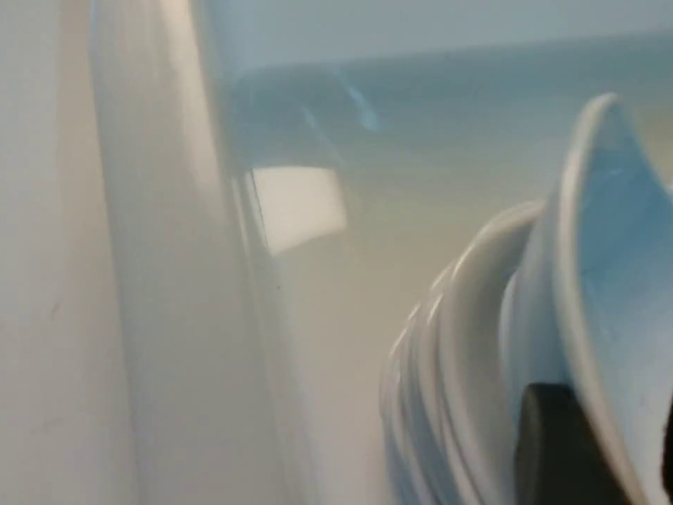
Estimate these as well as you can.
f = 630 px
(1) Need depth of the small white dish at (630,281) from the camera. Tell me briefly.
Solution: About 18.6cm.
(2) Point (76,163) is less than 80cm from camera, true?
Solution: yes
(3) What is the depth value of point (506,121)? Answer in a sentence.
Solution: Point (506,121) sits about 34.7cm away.
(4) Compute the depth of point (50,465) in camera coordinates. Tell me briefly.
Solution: About 27.2cm from the camera.
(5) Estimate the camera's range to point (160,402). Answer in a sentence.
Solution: It's roughly 28.2cm from the lens.
